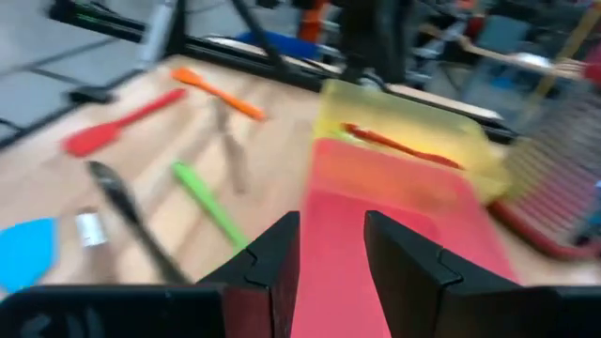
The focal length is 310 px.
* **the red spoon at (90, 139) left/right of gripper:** left
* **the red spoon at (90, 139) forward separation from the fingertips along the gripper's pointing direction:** 262 mm
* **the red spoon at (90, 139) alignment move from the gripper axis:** left by 270 mm; down by 39 mm
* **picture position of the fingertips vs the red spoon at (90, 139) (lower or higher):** lower
